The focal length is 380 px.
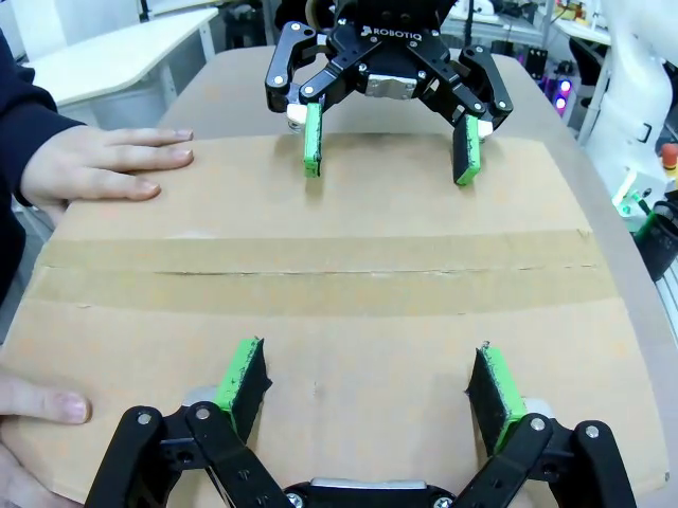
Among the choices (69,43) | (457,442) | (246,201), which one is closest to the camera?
(457,442)

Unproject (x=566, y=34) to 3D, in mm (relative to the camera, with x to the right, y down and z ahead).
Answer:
(936, -929, 1191)

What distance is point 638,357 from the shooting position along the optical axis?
0.437ft

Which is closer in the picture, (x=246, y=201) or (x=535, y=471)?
(x=535, y=471)

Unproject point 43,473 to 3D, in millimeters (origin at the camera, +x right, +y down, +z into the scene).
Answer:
(-125, 91, 109)

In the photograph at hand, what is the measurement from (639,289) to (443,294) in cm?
27.1

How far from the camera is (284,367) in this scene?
15.5 cm

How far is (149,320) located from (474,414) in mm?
152

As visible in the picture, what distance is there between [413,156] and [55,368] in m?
0.242

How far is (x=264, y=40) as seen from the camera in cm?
240.3

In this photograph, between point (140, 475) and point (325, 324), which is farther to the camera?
point (325, 324)

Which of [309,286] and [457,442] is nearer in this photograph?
[457,442]

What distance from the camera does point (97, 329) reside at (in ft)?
0.541

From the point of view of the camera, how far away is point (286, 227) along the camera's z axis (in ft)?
0.685

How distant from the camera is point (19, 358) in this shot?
14.3 cm

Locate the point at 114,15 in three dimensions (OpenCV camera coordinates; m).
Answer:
(-1.047, -1.142, 1.314)

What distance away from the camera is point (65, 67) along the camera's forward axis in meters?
0.872

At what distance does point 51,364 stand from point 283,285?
0.410ft

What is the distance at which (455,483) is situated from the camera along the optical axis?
0.113 metres

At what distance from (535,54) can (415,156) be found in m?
1.430

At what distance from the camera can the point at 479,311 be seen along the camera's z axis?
162mm

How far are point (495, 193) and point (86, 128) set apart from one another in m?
0.306

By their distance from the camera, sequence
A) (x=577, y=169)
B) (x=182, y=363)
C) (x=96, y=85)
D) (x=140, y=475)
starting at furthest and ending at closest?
(x=96, y=85)
(x=577, y=169)
(x=182, y=363)
(x=140, y=475)
